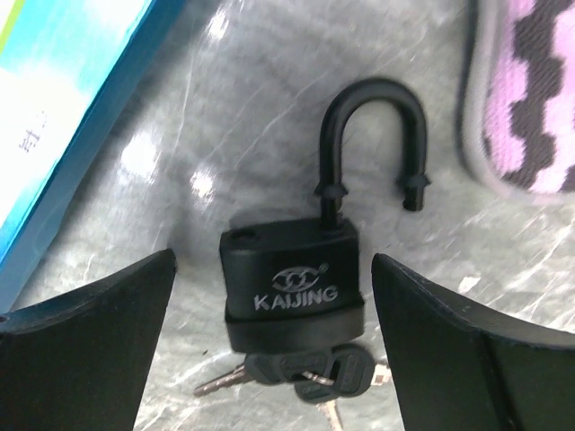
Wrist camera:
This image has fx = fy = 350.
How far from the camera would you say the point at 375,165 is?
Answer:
The camera is separated from the point at 375,165 by 13.9 centimetres.
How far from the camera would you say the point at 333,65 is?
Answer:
The camera is separated from the point at 333,65 by 12.3 centimetres.
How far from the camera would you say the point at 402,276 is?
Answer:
The camera is separated from the point at 402,276 by 11.1 centimetres.
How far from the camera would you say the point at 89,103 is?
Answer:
The camera is separated from the point at 89,103 by 8.9 centimetres.
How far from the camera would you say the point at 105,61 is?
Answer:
The camera is separated from the point at 105,61 by 8.5 centimetres.
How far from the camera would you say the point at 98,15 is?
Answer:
The camera is separated from the point at 98,15 by 8.0 centimetres.
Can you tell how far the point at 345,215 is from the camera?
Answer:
The picture puts the point at 345,215 at a depth of 14.8 centimetres.
